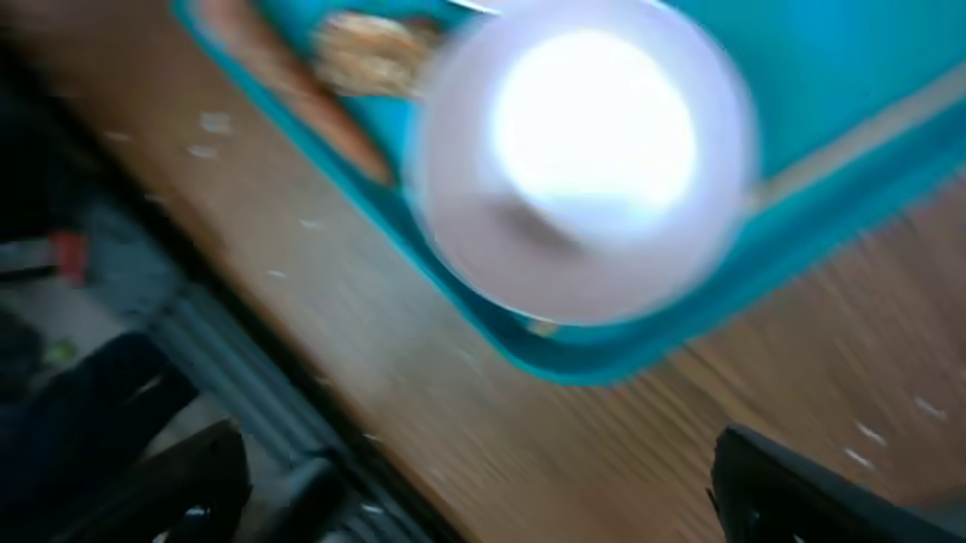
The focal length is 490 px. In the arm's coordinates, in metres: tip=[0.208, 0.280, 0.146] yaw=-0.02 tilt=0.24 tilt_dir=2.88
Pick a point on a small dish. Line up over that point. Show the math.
Small dish: pixel (587, 151)
Where the gripper would land: (550, 242)
Offset right in the picture: about 0.013 m
Offset up in the picture: about 0.038 m
Picture right, in the arm's axes = (cos(yaw), sin(yaw)) = (cos(-0.02), sin(-0.02)) = (1.000, -0.020)
Picture up, in the arm's axes = (-sin(yaw), cos(yaw)) = (0.020, 1.000)
Move = offset right * picture right + offset up * picture up = 0.013 * (1.000, -0.020) + 0.038 * (0.020, 1.000) = (0.014, 0.038) m
Goal = tip + move = (0.208, 0.280) + (0.014, 0.038) = (0.222, 0.318) m
Length of the move = sqrt(0.014^2 + 0.038^2) = 0.040 m
Already lined up (within 0.02 m)? 0.040 >= 0.02, so no
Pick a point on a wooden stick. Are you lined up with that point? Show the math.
Wooden stick: pixel (867, 139)
Where the gripper would land: (550, 242)
Offset right in the picture: about 0.116 m
Offset up in the picture: about 0.046 m
Picture right, in the arm's axes = (cos(yaw), sin(yaw)) = (cos(-0.02), sin(-0.02)) = (1.000, -0.020)
Picture up, in the arm's axes = (-sin(yaw), cos(yaw)) = (0.020, 1.000)
Move = offset right * picture right + offset up * picture up = 0.116 * (1.000, -0.020) + 0.046 * (0.020, 1.000) = (0.117, 0.044) m
Goal = tip + move = (0.208, 0.280) + (0.117, 0.044) = (0.325, 0.324) m
Length of the move = sqrt(0.117^2 + 0.044^2) = 0.125 m
Lined up (within 0.02 m)? 0.125 >= 0.02, so no
